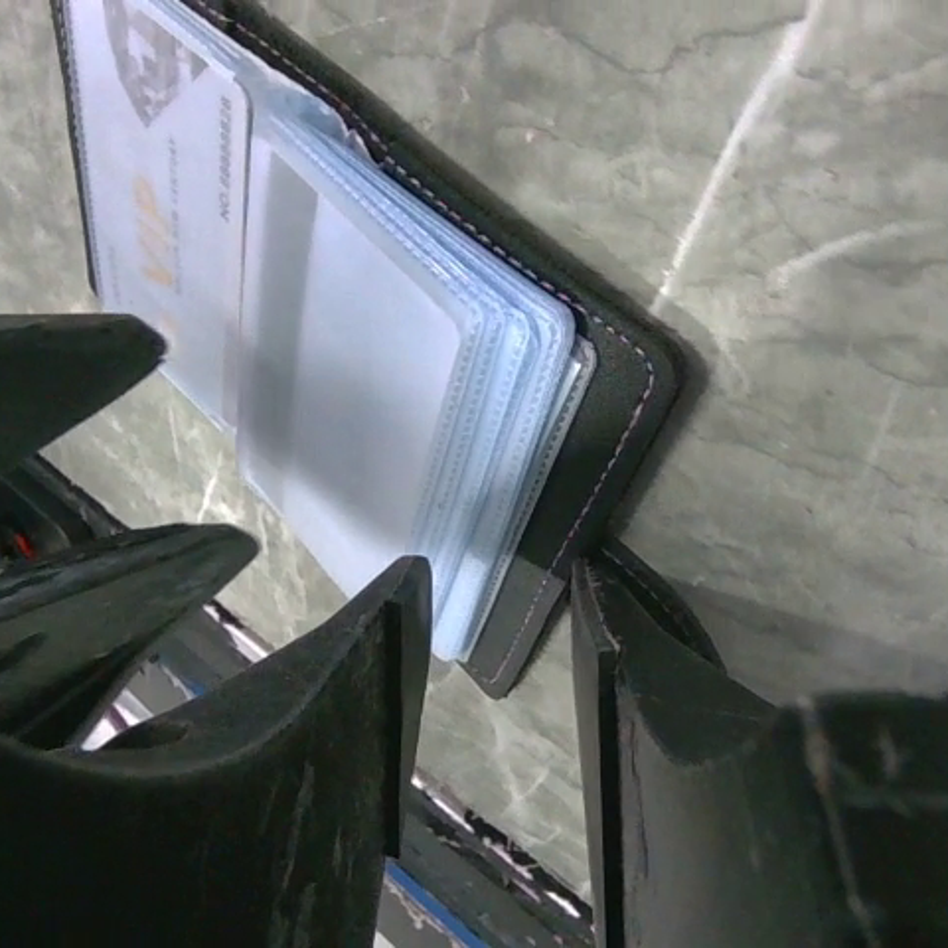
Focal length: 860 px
[request] Seen in this image, does the gripper lie left or right of the white VIP credit card at (160, 117)?
[reply] Right
[request] Does the white VIP credit card at (160, 117) appear to the left or to the right of the card holder at (585, 429) in the frame?
[reply] Left
[request] Toward the card holder at (585, 429) in the image: is the white VIP credit card at (160, 117) moved up or down?
[reply] Down
